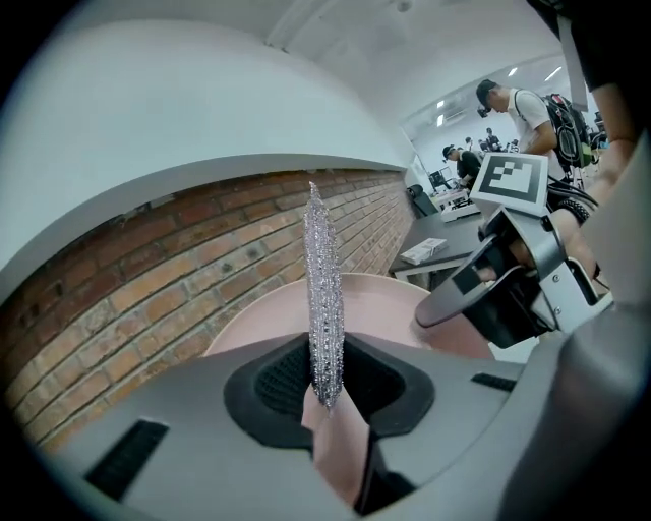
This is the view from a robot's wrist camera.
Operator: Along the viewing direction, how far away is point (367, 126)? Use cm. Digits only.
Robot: 99
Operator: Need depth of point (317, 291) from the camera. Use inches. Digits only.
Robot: 4
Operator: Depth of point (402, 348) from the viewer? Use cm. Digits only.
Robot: 7
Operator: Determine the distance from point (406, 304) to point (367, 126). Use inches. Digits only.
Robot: 55
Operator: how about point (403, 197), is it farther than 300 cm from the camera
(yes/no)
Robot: no
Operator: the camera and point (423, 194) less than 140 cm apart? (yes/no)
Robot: no
